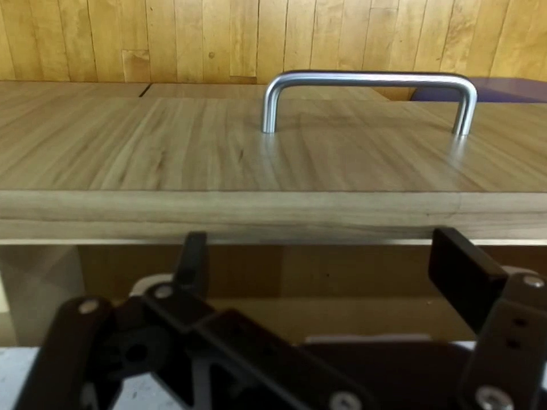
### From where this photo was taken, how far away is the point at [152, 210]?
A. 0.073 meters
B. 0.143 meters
B

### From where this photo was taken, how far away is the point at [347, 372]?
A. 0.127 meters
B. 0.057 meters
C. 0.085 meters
C

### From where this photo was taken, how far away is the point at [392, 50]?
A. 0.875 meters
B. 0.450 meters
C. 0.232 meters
A

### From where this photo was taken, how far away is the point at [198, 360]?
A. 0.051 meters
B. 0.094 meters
B

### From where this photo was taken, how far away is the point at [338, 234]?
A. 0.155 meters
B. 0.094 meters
A

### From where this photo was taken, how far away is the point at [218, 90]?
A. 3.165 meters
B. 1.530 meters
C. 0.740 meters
C

